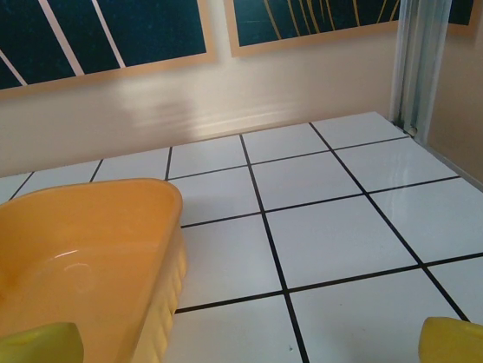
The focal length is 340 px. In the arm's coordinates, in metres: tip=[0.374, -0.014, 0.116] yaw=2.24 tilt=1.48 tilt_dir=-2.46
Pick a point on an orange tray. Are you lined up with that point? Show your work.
Orange tray: pixel (68, 260)
Going straight down, the gripper lands: below the picture
Gap right in the picture ≈ -0.167 m
Gap up in the picture ≈ 0.166 m
Picture right, in the arm's axes = (cos(yaw), sin(yaw)) = (cos(2.24), sin(2.24)) = (-0.620, 0.784)
Picture up, in the arm's axes = (-sin(yaw), cos(yaw)) = (-0.784, -0.620)
Move = gap right × picture right + gap up × picture up = -0.167 × (-0.620, 0.784) + 0.166 × (-0.784, -0.620) = (-0.027, -0.234) m
New position = tip + move = (0.374, -0.014) + (-0.027, -0.234) = (0.347, -0.248) m
Length of the move = √((-0.027)² + (-0.234)²) = 0.236 m
Lined up (within 0.02 m)? 0.236 ≥ 0.02, so no
